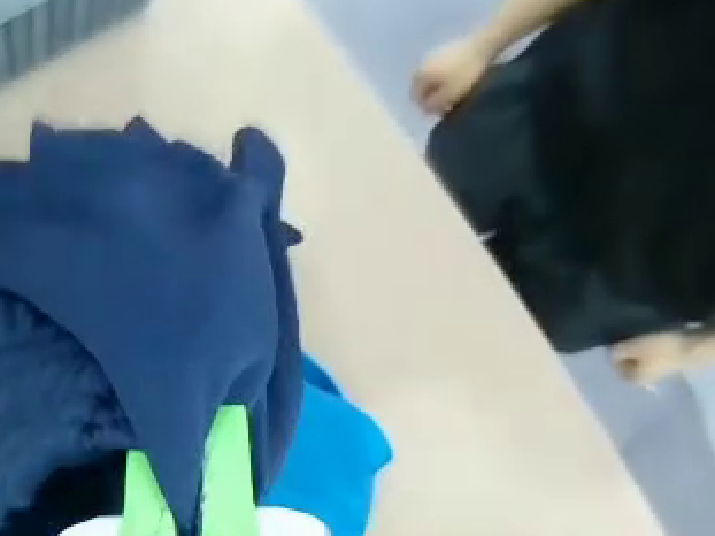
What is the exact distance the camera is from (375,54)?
66.97 inches

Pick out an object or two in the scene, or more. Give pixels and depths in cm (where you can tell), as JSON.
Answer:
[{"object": "blue garment", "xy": [341, 454], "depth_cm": 59.2}, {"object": "navy garment", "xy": [125, 337]}]

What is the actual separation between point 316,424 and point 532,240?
38.5 cm

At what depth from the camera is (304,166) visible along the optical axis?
68.0 centimetres

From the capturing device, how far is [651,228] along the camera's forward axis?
722 mm

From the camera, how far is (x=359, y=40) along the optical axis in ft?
5.558

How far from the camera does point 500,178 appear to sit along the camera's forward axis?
0.873 meters

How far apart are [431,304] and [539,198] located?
21.0 centimetres

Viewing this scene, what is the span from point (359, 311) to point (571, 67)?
313 mm

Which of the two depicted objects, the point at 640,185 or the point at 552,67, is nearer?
the point at 640,185

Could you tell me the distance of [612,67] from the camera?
2.356 ft

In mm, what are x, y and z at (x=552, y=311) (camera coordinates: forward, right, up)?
(920, 219, -47)

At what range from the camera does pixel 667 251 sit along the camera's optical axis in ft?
2.398

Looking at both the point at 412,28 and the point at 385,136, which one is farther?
the point at 412,28

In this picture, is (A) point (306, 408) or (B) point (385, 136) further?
(B) point (385, 136)

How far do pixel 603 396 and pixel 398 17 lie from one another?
92.1 cm

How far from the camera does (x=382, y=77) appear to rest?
1.695 meters

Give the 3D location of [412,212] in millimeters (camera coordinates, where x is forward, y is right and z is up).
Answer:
(705, 47, 46)
